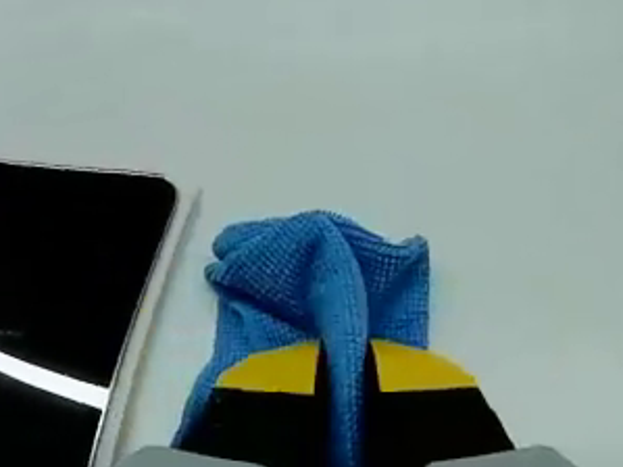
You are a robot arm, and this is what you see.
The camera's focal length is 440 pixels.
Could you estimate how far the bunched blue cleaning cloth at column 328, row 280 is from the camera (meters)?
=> Approximately 0.121 m
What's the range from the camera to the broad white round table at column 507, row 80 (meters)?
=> Approximately 0.228 m
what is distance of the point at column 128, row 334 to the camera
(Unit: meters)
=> Approximately 0.136 m
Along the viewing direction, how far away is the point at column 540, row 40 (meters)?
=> Approximately 0.259 m
